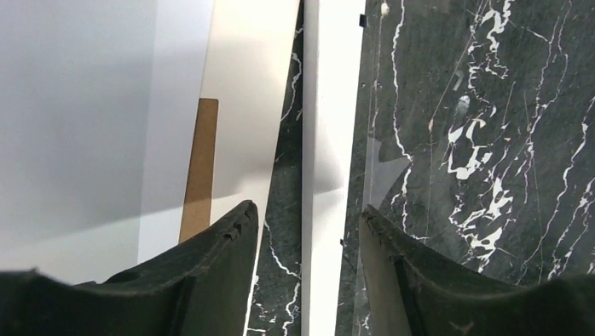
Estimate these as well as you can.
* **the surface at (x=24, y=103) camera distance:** 0.11 metres
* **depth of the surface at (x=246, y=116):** 0.14 metres
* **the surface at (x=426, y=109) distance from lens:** 0.17 metres
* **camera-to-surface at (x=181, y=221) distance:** 0.16 metres
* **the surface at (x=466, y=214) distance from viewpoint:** 0.23 metres
